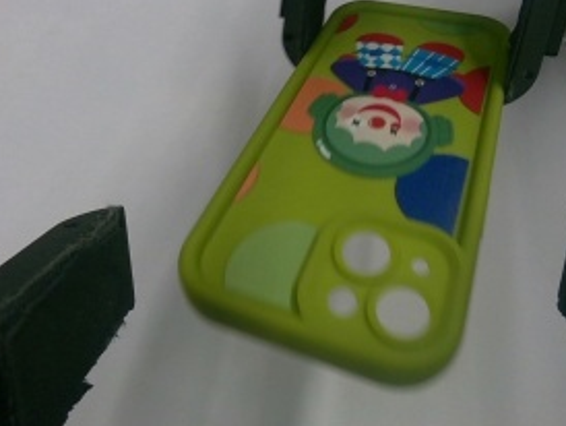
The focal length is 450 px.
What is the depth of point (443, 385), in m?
0.210
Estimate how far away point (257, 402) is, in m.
0.205
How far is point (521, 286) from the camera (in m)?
0.237
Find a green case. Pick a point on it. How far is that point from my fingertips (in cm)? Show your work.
Where the fingertips would meet: at (344, 224), depth ≈ 11.4 cm
Green case: at (331, 249), depth ≈ 12.0 cm
Ahead = object depth - fingertip depth = 12.0 - 11.4 = 0.6 cm
Right of the fingertips ≈ -0.3 cm
Down from the fingertips ≈ 0.7 cm
Distance = sqrt(ahead^2 + right^2 + down^2) = sqrt(0.6^2 + (-0.3)^2 + 0.7^2) = 1.0 cm
